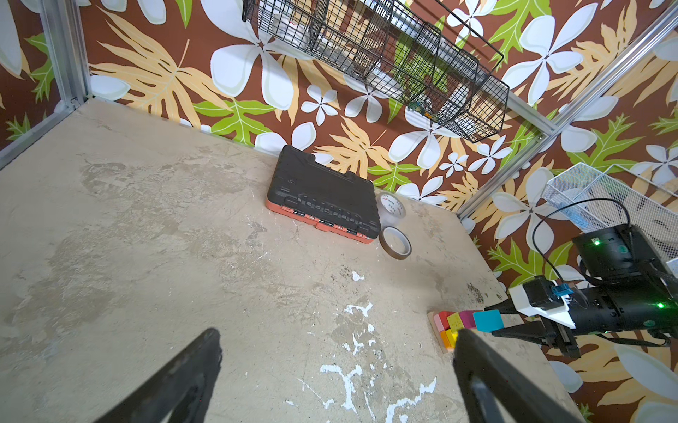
The range from the camera to the spot at pixel (352, 304) is 0.453 metres.
The camera is separated from the spot at pixel (429, 27) by 0.513 metres.
The z-distance from the camera to the spot at pixel (255, 212) is 0.489 metres.
